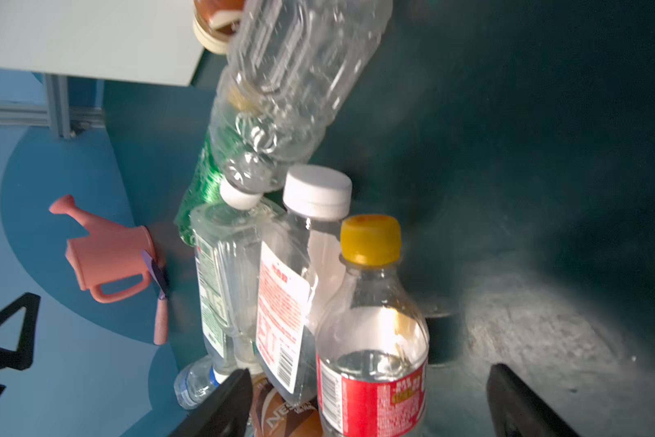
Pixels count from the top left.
Query: If a fog effect that thickens with distance were added to this image, which of the brown bottle @ (287,429) or the red-print bottle @ (371,337) would stay more clearly visible?
Options: the red-print bottle | the brown bottle
Result: the red-print bottle
Query: Reading the image from its top edge downward, does the brown bottle @ (287,429) come after the red-print bottle @ (371,337)?
Options: yes | no
Result: yes
Query: Reading the picture upward from its lower edge, which comes last, the brown bottle @ (287,429) or the red-print bottle @ (371,337)?
Options: the red-print bottle | the brown bottle
Result: the red-print bottle
